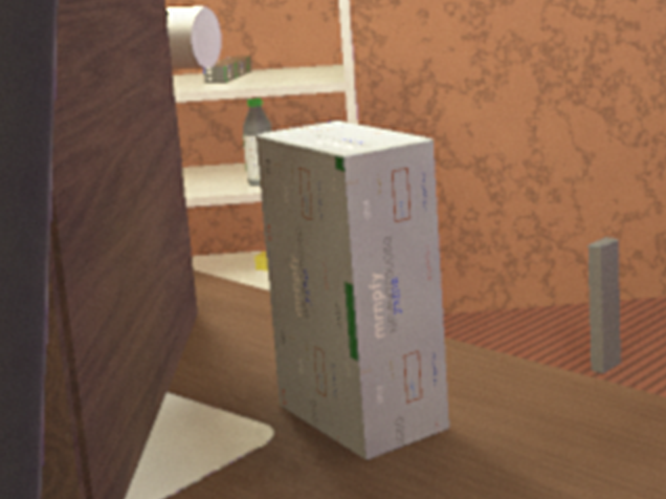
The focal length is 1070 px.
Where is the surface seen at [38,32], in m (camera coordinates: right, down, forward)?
(-0.065, -0.048, 0.243)

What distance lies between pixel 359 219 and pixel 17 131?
1.135 feet

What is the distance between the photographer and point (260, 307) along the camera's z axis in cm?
88.6

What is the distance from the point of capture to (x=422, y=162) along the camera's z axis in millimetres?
592

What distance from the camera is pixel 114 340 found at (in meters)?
0.590

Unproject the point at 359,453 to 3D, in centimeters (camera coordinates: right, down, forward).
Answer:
(1.5, 11.5, 61.7)

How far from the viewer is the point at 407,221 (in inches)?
23.39

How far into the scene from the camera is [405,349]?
611 mm

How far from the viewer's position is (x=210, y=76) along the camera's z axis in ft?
7.117

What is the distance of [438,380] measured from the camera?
0.628 m

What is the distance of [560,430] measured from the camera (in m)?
0.623
